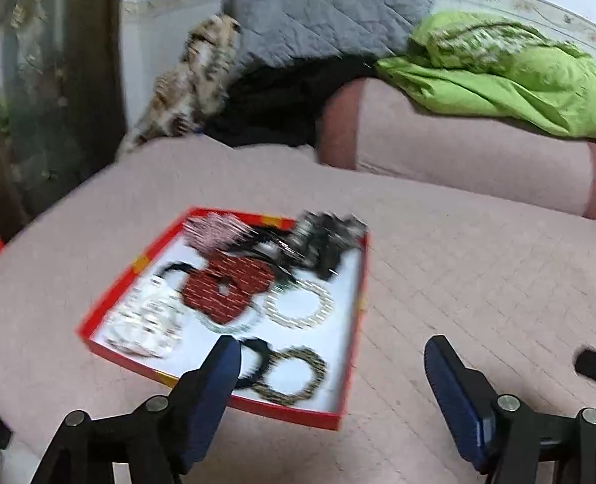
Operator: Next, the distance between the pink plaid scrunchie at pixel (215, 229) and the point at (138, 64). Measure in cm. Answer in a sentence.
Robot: Measured in 3D, the distance from the pink plaid scrunchie at pixel (215, 229) to the point at (138, 64) is 110.5 cm.
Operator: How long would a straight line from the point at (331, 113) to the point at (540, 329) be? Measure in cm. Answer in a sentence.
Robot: As the crow flies, the point at (331, 113) to the point at (540, 329) is 62.8 cm.
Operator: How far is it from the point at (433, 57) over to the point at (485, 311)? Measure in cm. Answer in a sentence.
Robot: Measured in 3D, the distance from the point at (433, 57) to the point at (485, 311) is 60.0 cm.
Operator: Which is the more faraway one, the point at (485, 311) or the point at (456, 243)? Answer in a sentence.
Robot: In terms of distance to the camera, between the point at (485, 311) and the point at (456, 243) the larger belongs to the point at (456, 243).
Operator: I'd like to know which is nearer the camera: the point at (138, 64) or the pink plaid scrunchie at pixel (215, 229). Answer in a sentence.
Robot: In this photo, of the point at (138, 64) and the pink plaid scrunchie at pixel (215, 229), the one closer to the camera is the pink plaid scrunchie at pixel (215, 229).
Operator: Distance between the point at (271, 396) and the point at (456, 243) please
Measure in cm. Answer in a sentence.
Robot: A string stretched from the point at (271, 396) to the point at (456, 243) would measure 36.0 cm.
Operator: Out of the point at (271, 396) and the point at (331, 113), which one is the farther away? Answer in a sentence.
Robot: As for the point at (271, 396) and the point at (331, 113), the farther away is the point at (331, 113).
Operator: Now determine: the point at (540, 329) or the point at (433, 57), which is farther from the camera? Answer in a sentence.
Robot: Measured from the camera, the farther of the point at (540, 329) and the point at (433, 57) is the point at (433, 57).
